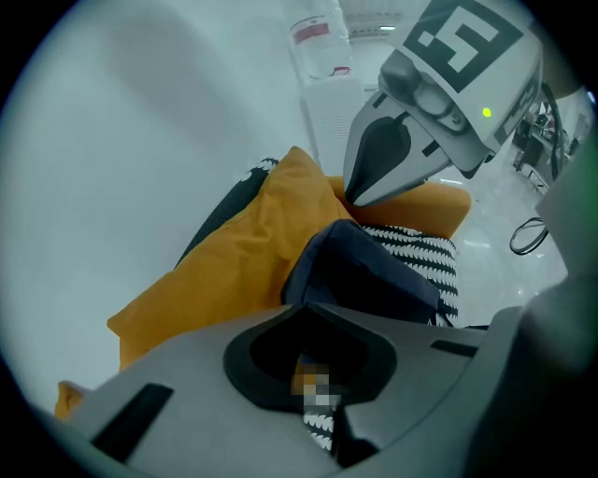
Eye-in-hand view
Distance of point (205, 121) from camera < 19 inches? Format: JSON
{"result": true}
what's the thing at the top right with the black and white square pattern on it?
it's another gripper, with a square marker stuck on it.
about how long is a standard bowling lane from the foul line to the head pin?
it's about 60 feet, or roughly 18 meters.
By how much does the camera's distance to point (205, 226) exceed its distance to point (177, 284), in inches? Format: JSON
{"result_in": 6.4}
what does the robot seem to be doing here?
it seems to be handling a pile of fabric items, maybe sorting or picking them up.
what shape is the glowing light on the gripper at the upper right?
it's a small round dot.
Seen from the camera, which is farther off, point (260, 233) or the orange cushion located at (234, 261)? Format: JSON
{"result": "point (260, 233)"}
